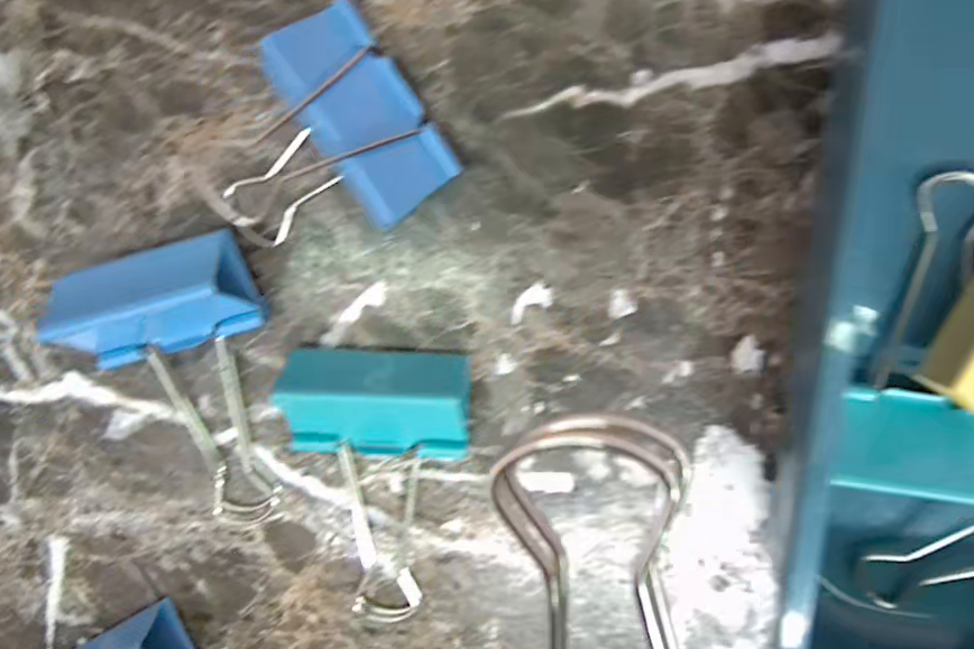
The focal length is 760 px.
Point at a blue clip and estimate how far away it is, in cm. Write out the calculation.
Pixel: (171, 298)
Edges: (131, 255), (158, 348)
Span in the image = sqrt((158 - 131)^2 + (348 - 255)^2) = 97 px
Real span: about 2.5 cm
Depth = focal length * real span / span in the image = 760 * 2.5 / 97 = 19.6 cm
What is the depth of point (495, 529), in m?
0.225
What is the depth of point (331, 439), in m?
0.213
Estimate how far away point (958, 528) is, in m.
0.211
